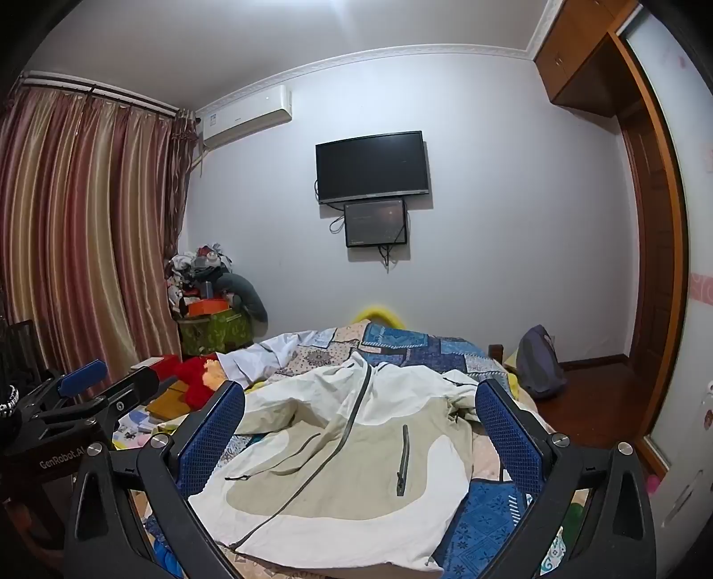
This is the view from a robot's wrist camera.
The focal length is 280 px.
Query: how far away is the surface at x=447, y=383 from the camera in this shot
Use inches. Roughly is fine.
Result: The depth is 24 inches.
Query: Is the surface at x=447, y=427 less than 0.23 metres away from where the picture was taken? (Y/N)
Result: N
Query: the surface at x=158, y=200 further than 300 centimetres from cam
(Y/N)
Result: N
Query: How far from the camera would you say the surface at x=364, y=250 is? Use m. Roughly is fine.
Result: 1.86 metres, roughly.
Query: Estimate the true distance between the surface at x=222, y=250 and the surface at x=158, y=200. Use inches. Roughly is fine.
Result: Around 30 inches, point to point.
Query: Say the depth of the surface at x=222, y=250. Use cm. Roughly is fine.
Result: It's about 209 centimetres away.
